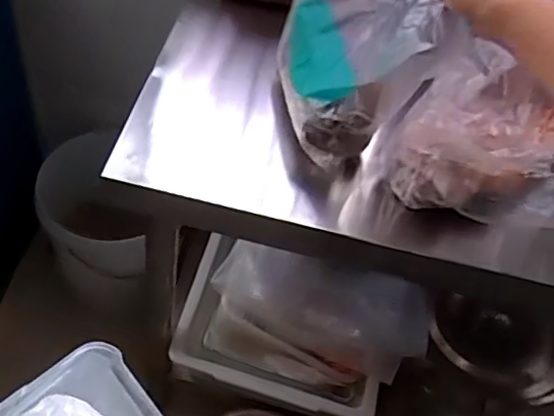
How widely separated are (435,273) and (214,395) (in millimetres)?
644

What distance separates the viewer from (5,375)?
1.287 metres

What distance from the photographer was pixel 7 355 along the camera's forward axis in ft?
4.321

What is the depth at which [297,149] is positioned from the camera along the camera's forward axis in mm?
726

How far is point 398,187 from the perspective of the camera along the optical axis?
0.700 meters

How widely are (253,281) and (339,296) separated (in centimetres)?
16.0

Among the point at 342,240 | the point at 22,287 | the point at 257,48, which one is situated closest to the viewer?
the point at 342,240

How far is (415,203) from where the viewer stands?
693 mm

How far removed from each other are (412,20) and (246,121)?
0.486m

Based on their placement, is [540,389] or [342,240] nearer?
[342,240]

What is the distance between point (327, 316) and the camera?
1.030 m

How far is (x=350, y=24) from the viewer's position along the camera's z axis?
69.7 cm

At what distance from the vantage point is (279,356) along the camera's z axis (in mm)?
1087

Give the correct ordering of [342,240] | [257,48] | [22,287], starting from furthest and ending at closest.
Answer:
1. [22,287]
2. [257,48]
3. [342,240]

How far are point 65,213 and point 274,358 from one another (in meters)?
0.481

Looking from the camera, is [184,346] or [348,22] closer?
[348,22]

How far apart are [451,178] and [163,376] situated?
2.478 feet

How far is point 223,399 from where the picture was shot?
1167mm

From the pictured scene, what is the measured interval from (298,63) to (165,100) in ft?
1.170

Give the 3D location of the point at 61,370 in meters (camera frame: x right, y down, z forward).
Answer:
(-0.146, 0.111, 0.380)

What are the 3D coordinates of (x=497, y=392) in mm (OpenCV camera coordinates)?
(337, 294, 997)

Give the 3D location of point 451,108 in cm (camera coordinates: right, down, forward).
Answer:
(18.9, -10.8, 72.8)
